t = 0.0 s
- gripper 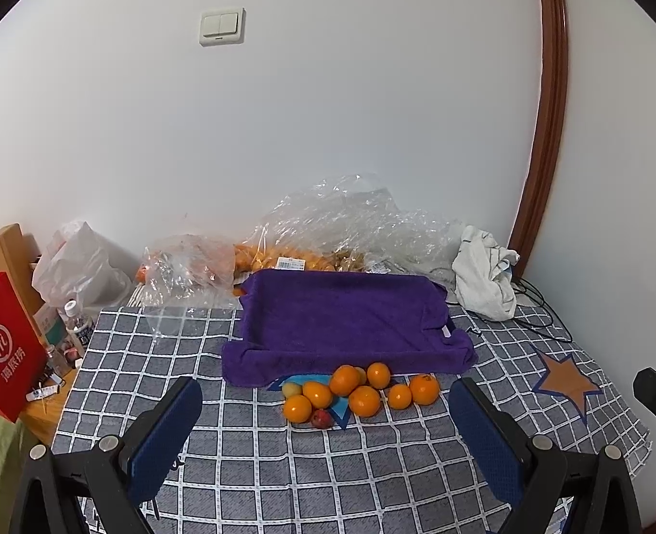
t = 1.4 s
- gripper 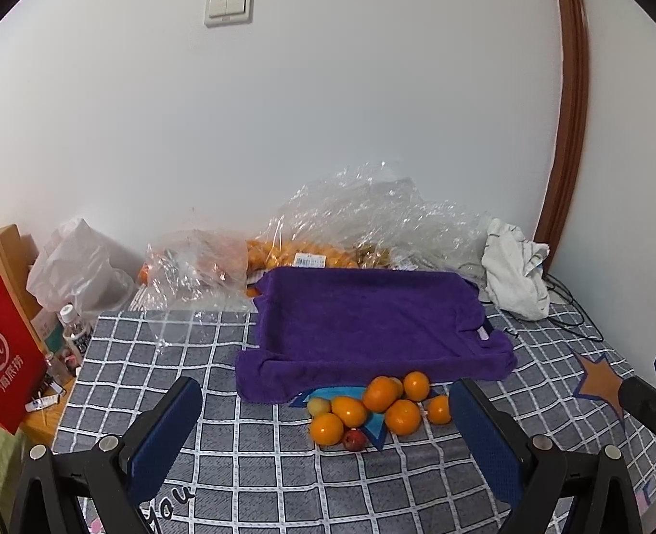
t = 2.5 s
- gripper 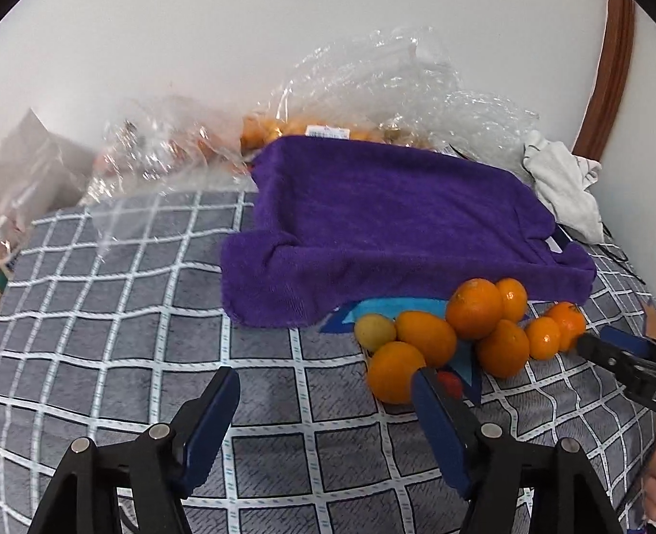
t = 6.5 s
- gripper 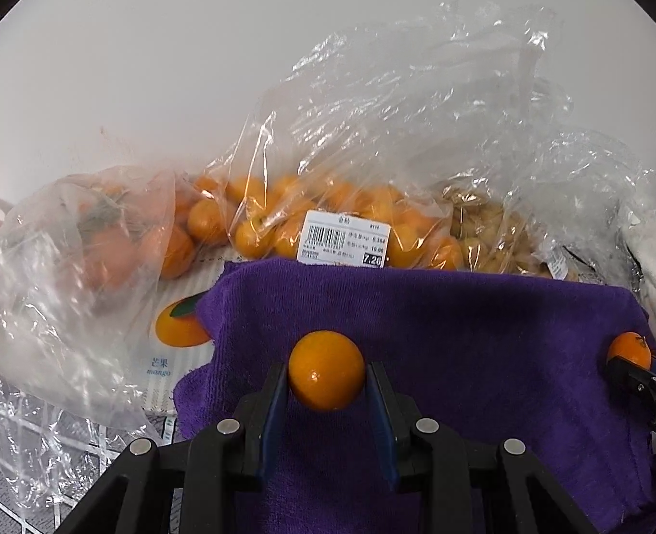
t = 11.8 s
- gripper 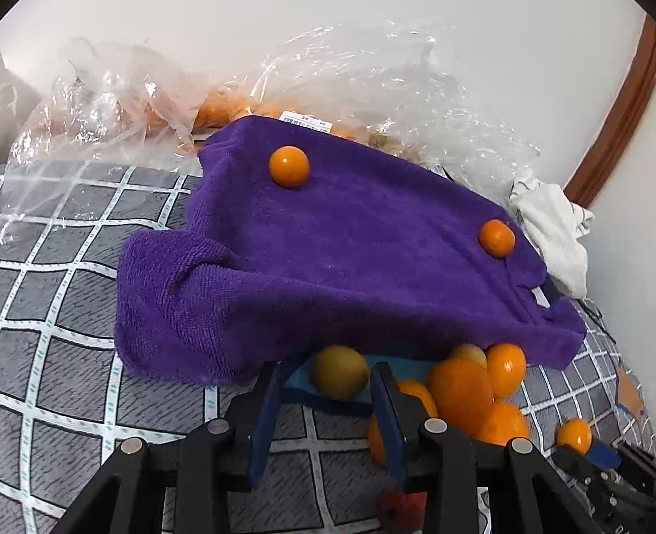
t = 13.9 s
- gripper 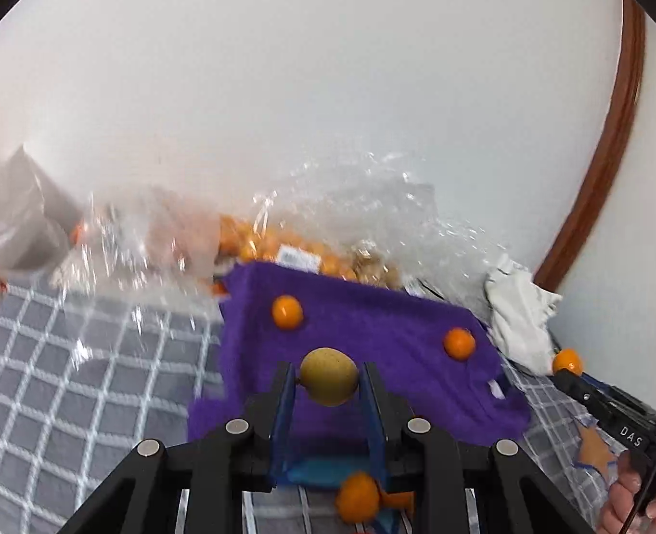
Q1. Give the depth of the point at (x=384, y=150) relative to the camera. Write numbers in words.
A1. forty-five centimetres

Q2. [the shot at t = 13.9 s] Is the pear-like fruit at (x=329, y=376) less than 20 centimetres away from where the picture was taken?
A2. yep

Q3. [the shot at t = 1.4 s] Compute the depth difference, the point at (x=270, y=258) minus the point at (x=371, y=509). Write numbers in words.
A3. thirty-four centimetres

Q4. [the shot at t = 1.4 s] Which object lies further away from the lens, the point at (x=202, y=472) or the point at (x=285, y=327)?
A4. the point at (x=285, y=327)

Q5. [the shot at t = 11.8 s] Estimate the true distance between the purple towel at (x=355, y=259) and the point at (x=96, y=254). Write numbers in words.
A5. sixteen centimetres

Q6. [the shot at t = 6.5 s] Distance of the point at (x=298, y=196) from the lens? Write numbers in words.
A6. twenty centimetres

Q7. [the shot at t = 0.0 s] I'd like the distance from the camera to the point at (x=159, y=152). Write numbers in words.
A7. fifty-four centimetres

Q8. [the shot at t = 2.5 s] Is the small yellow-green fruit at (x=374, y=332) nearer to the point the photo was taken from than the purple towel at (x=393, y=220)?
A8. yep

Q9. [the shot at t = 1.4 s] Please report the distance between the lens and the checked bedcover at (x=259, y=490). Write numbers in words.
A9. twenty-one centimetres

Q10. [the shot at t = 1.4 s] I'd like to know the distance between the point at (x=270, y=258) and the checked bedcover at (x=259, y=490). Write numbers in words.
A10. forty centimetres

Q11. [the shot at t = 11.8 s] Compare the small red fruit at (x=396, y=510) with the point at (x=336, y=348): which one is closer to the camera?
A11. the small red fruit at (x=396, y=510)

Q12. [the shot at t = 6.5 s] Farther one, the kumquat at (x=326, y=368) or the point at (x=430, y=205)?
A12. the point at (x=430, y=205)

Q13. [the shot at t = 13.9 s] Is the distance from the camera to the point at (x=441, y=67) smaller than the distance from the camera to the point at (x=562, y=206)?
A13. yep

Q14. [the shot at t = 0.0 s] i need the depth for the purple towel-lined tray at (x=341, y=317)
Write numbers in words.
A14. fifty centimetres

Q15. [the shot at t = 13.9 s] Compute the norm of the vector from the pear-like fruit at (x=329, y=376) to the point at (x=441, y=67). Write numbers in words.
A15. forty-nine centimetres

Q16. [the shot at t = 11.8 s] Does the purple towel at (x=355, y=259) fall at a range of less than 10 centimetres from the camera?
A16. nope

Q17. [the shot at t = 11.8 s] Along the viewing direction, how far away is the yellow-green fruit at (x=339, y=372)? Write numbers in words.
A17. twelve centimetres

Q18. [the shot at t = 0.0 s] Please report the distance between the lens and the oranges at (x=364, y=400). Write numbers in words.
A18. thirty-three centimetres

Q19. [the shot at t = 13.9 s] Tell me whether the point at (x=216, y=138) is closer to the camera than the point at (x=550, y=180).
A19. yep

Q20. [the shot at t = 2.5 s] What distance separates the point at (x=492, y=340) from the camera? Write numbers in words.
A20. sixteen centimetres

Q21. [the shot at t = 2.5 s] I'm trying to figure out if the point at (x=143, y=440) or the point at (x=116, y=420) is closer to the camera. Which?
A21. the point at (x=143, y=440)

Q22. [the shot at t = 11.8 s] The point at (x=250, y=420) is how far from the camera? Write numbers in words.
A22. eight centimetres

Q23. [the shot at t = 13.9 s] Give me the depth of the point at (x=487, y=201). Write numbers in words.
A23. fifty-two centimetres

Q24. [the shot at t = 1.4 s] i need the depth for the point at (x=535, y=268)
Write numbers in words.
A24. fifty-one centimetres

